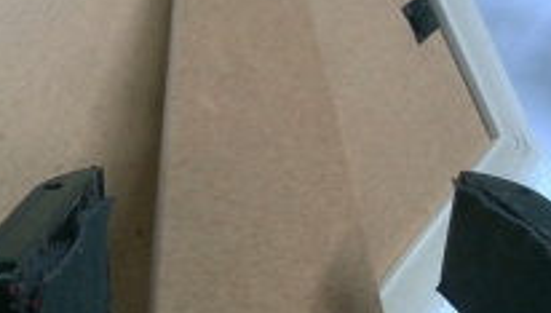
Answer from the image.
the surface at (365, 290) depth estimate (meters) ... 0.117
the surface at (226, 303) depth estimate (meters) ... 0.096
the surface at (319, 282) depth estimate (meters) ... 0.111
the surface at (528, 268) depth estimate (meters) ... 0.080
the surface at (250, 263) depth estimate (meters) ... 0.104
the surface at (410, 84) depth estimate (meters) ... 0.211
